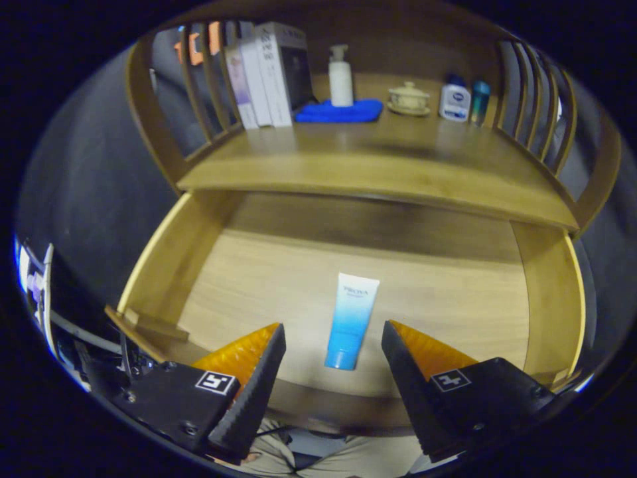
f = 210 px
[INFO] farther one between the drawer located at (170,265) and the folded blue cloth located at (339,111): The folded blue cloth
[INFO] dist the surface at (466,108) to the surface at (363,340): 0.520 meters
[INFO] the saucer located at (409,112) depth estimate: 0.306 meters
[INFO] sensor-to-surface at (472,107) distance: 0.275 meters
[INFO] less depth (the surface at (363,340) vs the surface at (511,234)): The surface at (363,340)
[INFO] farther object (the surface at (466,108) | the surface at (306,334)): The surface at (466,108)
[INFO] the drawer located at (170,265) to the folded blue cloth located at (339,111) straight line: 0.377 meters
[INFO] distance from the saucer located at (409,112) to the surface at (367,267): 0.337 meters
